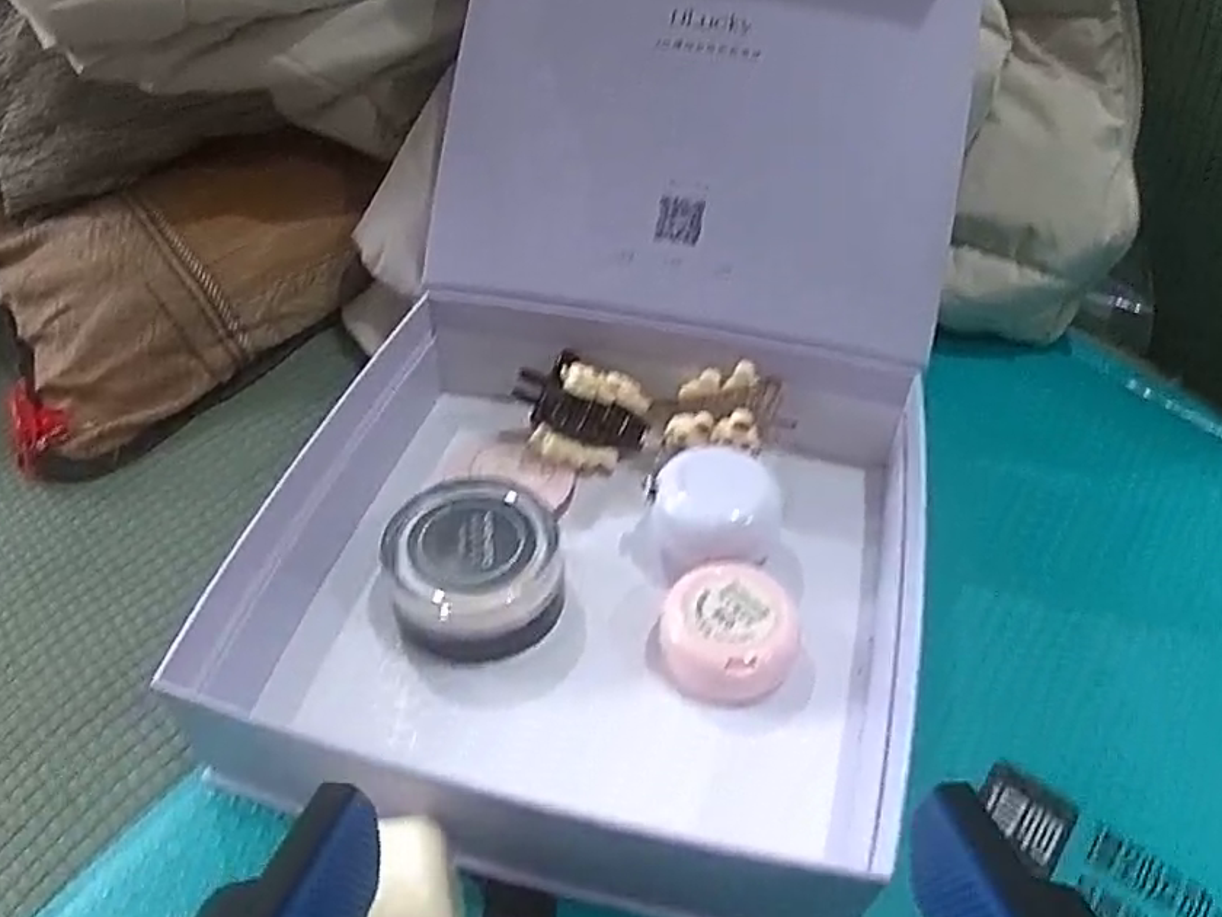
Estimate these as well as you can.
Q: width of the pink compact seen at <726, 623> more than 9.4 cm? Reply YES or NO.
A: NO
Q: In this photo, would you say the lavender box seen at <710, 96> is down or up from the pink compact?
A: Up
